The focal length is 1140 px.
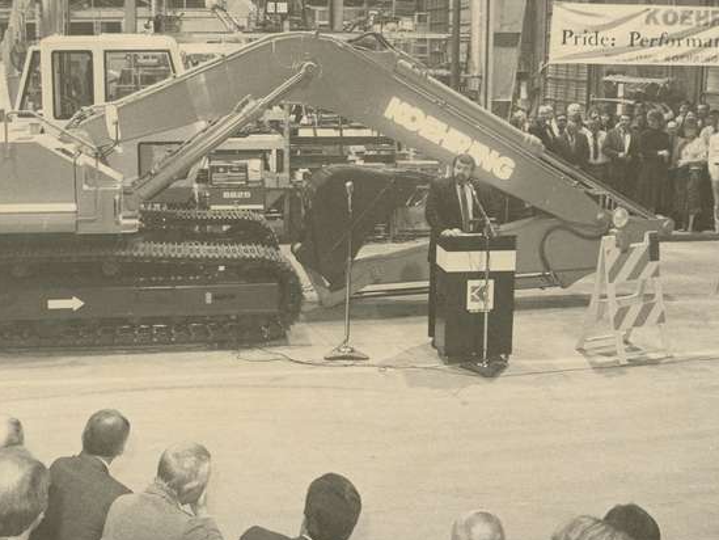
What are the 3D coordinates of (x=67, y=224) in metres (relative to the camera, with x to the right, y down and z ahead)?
(-2.62, -0.41, 10.19)

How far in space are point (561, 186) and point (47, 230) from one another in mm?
5207

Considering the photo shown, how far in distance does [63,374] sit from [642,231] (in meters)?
6.33

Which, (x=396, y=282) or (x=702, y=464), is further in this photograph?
(x=396, y=282)

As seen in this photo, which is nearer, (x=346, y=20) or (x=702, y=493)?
(x=702, y=493)

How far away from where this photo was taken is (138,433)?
831 cm

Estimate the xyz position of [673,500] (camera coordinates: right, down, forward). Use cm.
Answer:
(199, 146, 729)

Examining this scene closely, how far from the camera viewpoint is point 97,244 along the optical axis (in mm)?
10595

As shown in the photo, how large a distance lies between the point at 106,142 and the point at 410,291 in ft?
12.8

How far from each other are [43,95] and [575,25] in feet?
28.3

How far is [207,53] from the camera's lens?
51.6 feet

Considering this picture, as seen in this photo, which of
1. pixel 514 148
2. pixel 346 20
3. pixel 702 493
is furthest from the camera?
pixel 346 20

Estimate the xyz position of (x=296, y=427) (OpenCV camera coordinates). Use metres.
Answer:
(-0.47, 1.19, 8.56)

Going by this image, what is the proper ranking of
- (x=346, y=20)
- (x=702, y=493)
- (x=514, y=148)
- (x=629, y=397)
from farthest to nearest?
(x=346, y=20), (x=514, y=148), (x=629, y=397), (x=702, y=493)

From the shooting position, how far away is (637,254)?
11.0 metres

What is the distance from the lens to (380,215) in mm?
12110

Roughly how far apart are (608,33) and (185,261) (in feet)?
31.3

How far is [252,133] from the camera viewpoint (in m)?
17.1

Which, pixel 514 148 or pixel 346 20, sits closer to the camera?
pixel 514 148

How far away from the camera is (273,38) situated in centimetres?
1086

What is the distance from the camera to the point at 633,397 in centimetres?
951

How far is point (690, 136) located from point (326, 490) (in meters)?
15.1

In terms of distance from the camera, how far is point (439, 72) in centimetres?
2102
